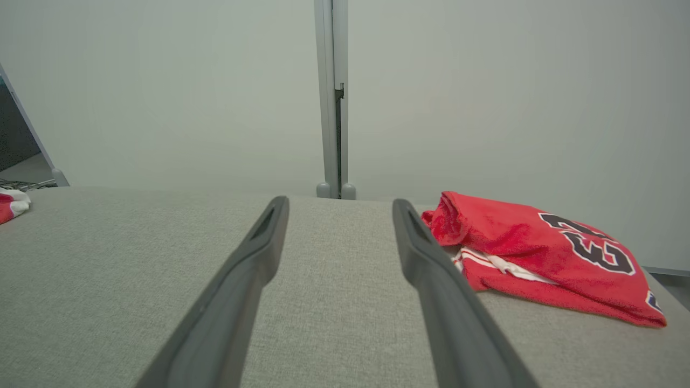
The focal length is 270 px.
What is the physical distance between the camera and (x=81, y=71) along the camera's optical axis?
0.679 meters

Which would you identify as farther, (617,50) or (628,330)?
(617,50)

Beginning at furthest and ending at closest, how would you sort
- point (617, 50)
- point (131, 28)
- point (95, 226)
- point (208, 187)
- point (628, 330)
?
1. point (208, 187)
2. point (131, 28)
3. point (617, 50)
4. point (95, 226)
5. point (628, 330)

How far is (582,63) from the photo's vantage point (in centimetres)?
49.0

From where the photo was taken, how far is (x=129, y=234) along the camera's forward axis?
1.127 ft

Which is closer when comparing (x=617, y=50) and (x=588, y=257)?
(x=588, y=257)

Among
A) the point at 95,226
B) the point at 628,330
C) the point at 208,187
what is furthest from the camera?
the point at 208,187

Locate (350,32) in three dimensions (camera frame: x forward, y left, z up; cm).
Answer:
(53.7, -1.3, 32.7)

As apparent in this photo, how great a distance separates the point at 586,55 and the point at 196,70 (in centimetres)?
83.8

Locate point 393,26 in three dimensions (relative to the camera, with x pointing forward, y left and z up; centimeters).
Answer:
(51.8, -9.9, 32.9)

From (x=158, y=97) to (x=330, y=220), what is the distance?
633mm

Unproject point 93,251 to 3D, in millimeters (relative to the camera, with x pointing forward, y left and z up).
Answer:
(314, 310, -75)

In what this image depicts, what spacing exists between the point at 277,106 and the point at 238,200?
305 mm

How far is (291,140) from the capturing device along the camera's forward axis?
2.225 feet

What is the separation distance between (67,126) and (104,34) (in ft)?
1.195

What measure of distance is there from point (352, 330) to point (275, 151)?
1.842ft

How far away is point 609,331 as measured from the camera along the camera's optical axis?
22.1cm

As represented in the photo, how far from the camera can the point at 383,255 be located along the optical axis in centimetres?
30.3

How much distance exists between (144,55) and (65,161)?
56.7 cm

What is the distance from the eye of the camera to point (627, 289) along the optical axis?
238mm

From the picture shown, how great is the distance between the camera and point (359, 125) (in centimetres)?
63.1

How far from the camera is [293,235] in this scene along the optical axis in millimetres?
336

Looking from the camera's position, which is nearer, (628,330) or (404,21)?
(628,330)
